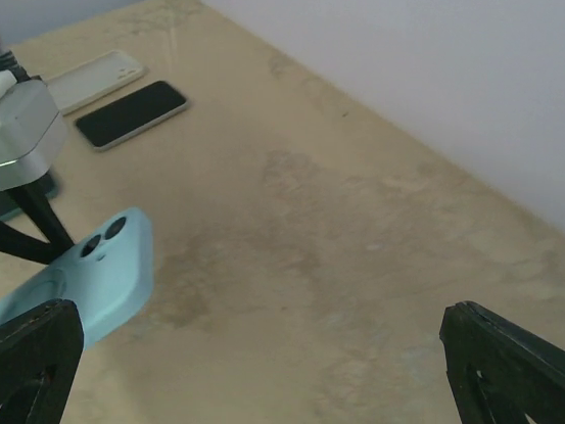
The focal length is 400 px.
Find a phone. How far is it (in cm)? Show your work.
Position in the image: (146, 107)
Edges: (85, 137), (178, 91)
Size in the image = sqrt((178 - 85)**2 + (137 - 91)**2) = 104 px
Physical size ~ 14.5 cm
Distance from the camera = focal length * physical size / size in the image = 400 * 14.5 / 104 = 55.8 cm
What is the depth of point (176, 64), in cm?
63.2
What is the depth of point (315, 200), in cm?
47.7
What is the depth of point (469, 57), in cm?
44.9
